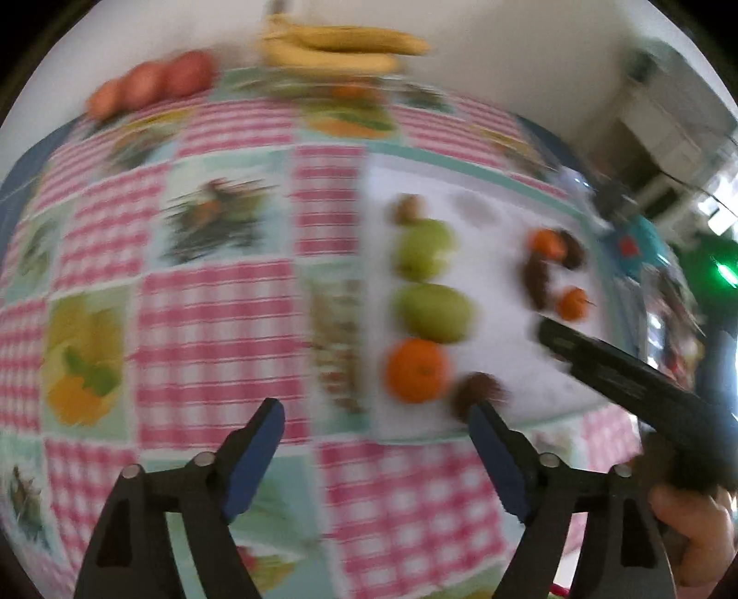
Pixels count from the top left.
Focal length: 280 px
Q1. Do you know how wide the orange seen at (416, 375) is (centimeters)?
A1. 3.7 centimeters

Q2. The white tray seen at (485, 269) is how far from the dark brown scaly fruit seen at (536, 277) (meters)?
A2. 0.049 meters

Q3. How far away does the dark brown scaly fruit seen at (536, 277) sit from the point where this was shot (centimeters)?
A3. 22.0 centimeters

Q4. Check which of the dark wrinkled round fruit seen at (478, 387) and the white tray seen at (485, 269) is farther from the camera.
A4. the white tray

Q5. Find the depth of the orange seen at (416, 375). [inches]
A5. 6.3 inches

